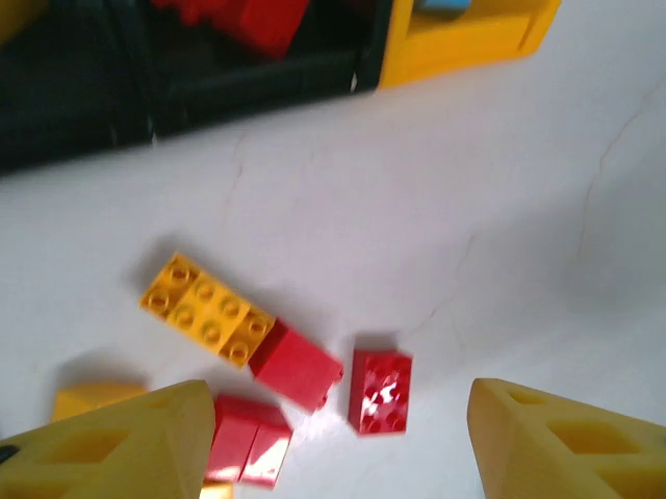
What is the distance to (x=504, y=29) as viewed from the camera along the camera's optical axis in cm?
24.2

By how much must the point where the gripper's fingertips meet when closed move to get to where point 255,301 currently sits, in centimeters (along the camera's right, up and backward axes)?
(-4.7, 0.4, -14.3)

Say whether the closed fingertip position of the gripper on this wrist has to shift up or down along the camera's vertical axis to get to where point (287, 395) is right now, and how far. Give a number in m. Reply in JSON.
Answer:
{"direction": "down", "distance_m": 0.041}

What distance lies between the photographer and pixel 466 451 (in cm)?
28.8

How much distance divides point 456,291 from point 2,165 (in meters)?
0.258

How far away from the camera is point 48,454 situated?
63 mm

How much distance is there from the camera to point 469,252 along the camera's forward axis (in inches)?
11.27

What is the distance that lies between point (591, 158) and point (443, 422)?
237mm

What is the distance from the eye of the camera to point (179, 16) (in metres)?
0.215

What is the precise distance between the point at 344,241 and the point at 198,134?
0.105 metres

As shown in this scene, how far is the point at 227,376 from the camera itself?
232mm

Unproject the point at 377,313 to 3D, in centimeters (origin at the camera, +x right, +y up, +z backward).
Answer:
(2.8, -4.1, -26.3)

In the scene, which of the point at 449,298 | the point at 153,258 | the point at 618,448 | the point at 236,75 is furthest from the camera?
the point at 449,298

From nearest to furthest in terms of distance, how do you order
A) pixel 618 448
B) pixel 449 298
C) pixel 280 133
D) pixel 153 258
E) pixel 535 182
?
pixel 618 448
pixel 153 258
pixel 280 133
pixel 449 298
pixel 535 182

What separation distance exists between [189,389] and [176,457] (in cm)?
1.4

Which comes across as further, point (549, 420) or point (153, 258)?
point (153, 258)

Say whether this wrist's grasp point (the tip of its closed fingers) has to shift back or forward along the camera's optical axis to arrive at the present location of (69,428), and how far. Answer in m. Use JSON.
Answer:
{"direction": "back", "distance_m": 0.024}

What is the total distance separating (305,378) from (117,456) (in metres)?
0.159

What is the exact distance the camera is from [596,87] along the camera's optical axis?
326mm

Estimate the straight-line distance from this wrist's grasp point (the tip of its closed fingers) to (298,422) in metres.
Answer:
0.170

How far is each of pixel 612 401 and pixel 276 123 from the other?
34.7 cm

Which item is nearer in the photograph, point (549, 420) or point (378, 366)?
point (549, 420)

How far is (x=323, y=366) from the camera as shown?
0.716 feet

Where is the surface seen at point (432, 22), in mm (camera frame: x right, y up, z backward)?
(58, 134, -240)

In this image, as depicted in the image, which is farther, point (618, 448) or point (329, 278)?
point (329, 278)

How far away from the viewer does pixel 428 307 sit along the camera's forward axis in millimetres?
276

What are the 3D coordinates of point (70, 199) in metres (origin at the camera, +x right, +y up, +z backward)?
(-0.133, 0.025, -0.205)
